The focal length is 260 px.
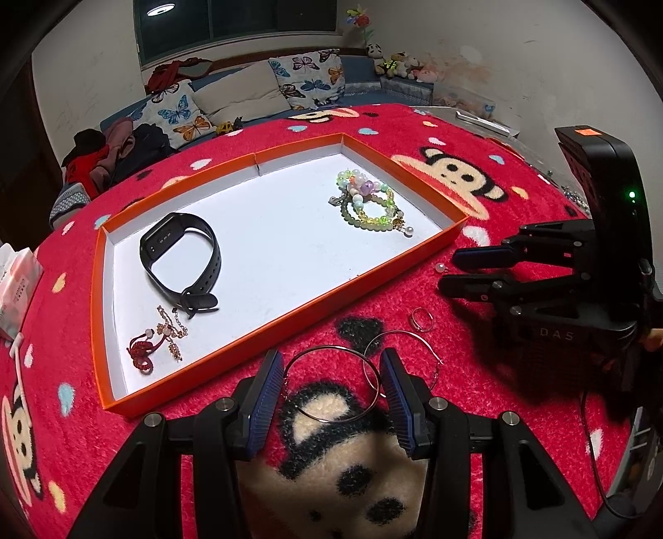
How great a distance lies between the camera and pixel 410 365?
0.146m

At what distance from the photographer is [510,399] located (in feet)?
0.419

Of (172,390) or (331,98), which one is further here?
(331,98)

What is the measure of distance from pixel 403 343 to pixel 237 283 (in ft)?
0.398

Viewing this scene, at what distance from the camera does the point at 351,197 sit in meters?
0.234

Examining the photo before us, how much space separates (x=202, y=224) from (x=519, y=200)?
0.378m

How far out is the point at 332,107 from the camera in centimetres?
140.5

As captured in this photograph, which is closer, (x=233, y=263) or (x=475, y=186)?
(x=233, y=263)

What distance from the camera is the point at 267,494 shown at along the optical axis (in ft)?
0.326

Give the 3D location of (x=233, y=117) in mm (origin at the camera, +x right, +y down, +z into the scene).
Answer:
(-599, -1045, 1213)

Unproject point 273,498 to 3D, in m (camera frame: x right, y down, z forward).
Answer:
(-0.031, 0.111, 0.098)

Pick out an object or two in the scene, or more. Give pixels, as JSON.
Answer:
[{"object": "large hoop earring", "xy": [332, 386]}]

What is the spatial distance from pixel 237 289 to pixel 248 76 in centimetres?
176.3

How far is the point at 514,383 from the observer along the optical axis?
13.4cm

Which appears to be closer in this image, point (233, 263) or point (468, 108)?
point (233, 263)

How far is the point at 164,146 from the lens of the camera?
2.921ft

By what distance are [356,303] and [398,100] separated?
6.912ft

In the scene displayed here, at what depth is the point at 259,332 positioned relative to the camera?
4.89 inches
